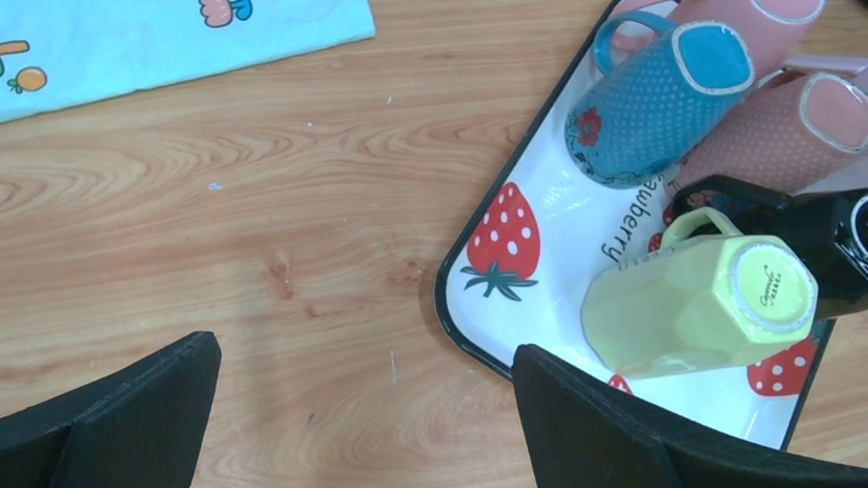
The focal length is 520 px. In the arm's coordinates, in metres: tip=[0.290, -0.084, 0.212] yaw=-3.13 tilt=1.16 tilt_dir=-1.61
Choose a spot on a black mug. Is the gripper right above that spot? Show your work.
Black mug: at (820, 220)
Where the gripper would land: (331, 397)
Offset right in the image ≈ 0.269 m
Offset up in the image ≈ 0.096 m
Image right, in the arm's axes = (cos(yaw), sin(yaw)) = (cos(-3.13), sin(-3.13)) = (-1.000, -0.012)
Image up, in the arm's axes = (-sin(yaw), cos(yaw)) = (0.012, -1.000)
Move = offset right × image right + offset up × image up = 0.269 × (-1.000, -0.012) + 0.096 × (0.012, -1.000) = (-0.268, -0.099) m
New position = tip + move = (0.290, -0.084) + (-0.268, -0.099) = (0.022, -0.183) m
Distance to move = √((-0.268)² + (-0.099)²) = 0.286 m
Lined up (within 0.02 m)? 0.286 ≥ 0.02, so no
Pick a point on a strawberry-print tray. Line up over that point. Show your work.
Strawberry-print tray: at (556, 227)
Where the gripper would land: (331, 397)
Offset right in the image ≈ 0.161 m
Offset up in the image ≈ 0.126 m
Image right, in the arm's axes = (cos(yaw), sin(yaw)) = (cos(-3.13), sin(-3.13)) = (-1.000, -0.012)
Image up, in the arm's axes = (-sin(yaw), cos(yaw)) = (0.012, -1.000)
Move = offset right × image right + offset up × image up = 0.161 × (-1.000, -0.012) + 0.126 × (0.012, -1.000) = (-0.159, -0.128) m
New position = tip + move = (0.290, -0.084) + (-0.159, -0.128) = (0.131, -0.212) m
Distance to move = √((-0.159)² + (-0.128)²) = 0.204 m
Lined up before moving (within 0.02 m)? 0.204 ≥ 0.02, so no
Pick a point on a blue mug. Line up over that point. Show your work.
Blue mug: at (662, 97)
Where the gripper would land: (331, 397)
Offset right in the image ≈ 0.192 m
Offset up in the image ≈ 0.177 m
Image right, in the arm's axes = (cos(yaw), sin(yaw)) = (cos(-3.13), sin(-3.13)) = (-1.000, -0.012)
Image up, in the arm's axes = (-sin(yaw), cos(yaw)) = (0.012, -1.000)
Move = offset right × image right + offset up × image up = 0.192 × (-1.000, -0.012) + 0.177 × (0.012, -1.000) = (-0.190, -0.179) m
New position = tip + move = (0.290, -0.084) + (-0.190, -0.179) = (0.100, -0.263) m
Distance to move = √((-0.190)² + (-0.179)²) = 0.261 m
Lined up before moving (within 0.02 m)? 0.261 ≥ 0.02, so no
